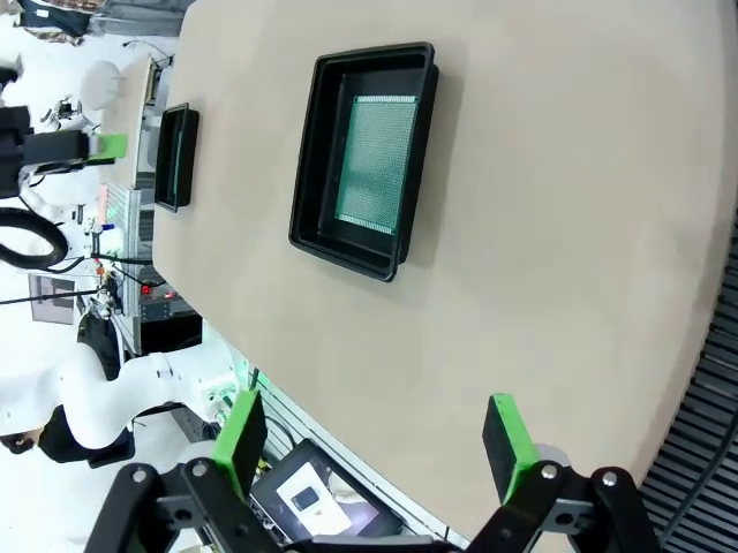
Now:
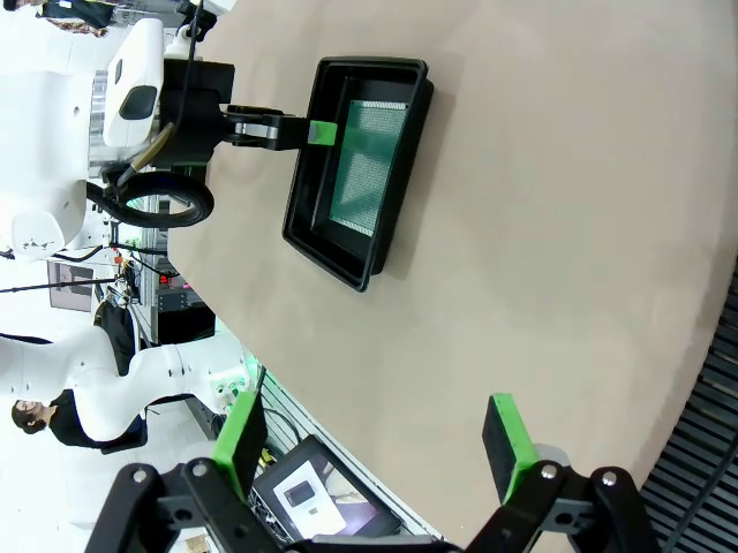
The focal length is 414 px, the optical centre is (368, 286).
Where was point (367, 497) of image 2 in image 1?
[366, 497]
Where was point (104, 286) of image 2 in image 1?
[86, 298]
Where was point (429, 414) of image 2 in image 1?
[436, 407]
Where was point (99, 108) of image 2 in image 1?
moved
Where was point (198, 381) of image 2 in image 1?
[189, 390]
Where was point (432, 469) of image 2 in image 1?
[441, 462]
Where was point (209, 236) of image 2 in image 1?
[197, 242]
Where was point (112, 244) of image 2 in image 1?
[93, 255]
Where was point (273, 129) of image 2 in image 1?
moved
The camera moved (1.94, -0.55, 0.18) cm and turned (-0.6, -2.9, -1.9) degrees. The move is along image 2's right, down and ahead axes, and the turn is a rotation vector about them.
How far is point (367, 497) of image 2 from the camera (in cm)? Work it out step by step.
In image 1: (366, 497)
Lens distortion: too large to triangulate
Estimated depth ≈ 59.9 cm
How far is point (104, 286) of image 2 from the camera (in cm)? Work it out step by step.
In image 1: (86, 298)
Lens distortion: too large to triangulate
Estimated depth ≈ 233.3 cm
